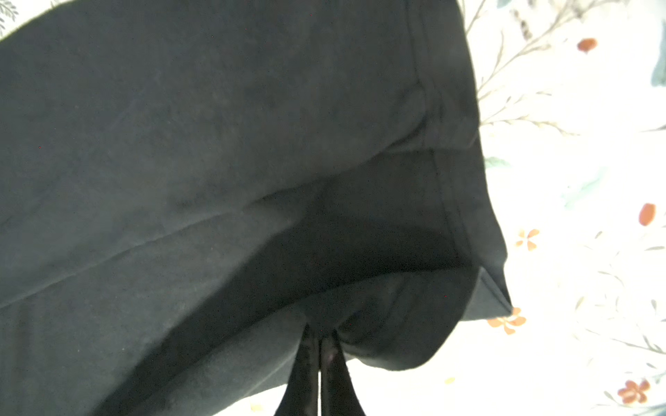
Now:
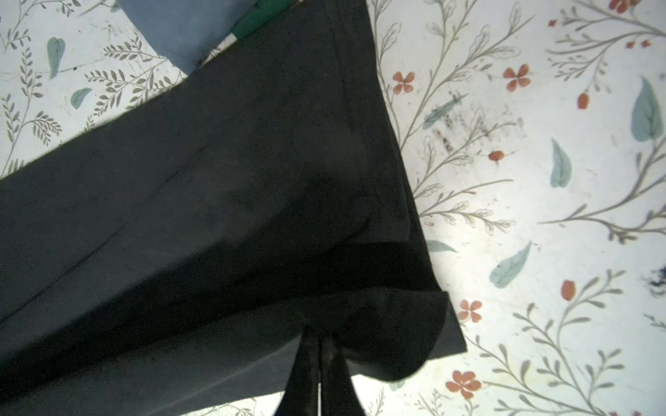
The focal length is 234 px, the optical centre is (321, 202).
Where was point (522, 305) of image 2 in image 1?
[589, 232]
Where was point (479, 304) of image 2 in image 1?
[537, 232]
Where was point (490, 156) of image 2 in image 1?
[579, 45]
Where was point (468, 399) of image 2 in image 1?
[510, 336]
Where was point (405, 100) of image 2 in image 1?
out of view
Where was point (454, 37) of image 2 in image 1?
out of view
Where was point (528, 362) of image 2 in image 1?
[584, 296]
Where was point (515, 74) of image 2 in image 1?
out of view
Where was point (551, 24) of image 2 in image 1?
out of view
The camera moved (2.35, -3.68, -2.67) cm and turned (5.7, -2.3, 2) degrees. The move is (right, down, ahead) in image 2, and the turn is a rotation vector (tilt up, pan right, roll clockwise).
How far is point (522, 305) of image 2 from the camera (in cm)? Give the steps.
Same point in image 1: (589, 232)
Lens distortion: small
Corrected for the turn = (589, 232) rotated by (-5.7, 2.3, -2) degrees = (618, 248)
Disparity in x = 618 − 522 = 96 px
Pixels from centre = 618 − 321 = 297 px
Depth = (focal length × move right − pixels from centre × move ahead) ÷ disparity = (234 × 2.35 − 297 × (-2.67)) ÷ 96 = (549.9 − (-792.99)) ÷ 96 = 1342.89 ÷ 96 = 14.0 cm
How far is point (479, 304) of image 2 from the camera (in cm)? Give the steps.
Same point in image 1: (537, 232)
Lens distortion: small
Corrected for the turn = (537, 232) rotated by (-5.7, 2.3, -2) degrees = (560, 250)
Disparity in x = 560 − 479 = 81 px
Pixels from centre = 560 − 321 = 239 px
Depth = (focal length × move right − pixels from centre × move ahead) ÷ disparity = (234 × 2.35 − 239 × (-2.67)) ÷ 81 = (549.9 − (-638.13)) ÷ 81 = 1188.03 ÷ 81 = 14.7 cm
